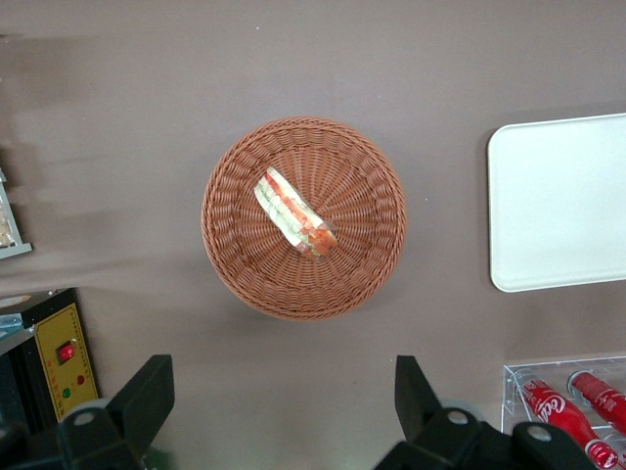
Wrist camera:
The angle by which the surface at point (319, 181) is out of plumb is 87 deg.
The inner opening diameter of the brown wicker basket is 27.3 centimetres.
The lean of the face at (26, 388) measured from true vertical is 35 deg.
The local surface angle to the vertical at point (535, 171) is 90 deg.
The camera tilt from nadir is 9 deg.
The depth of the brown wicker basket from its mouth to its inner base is 4.6 centimetres.
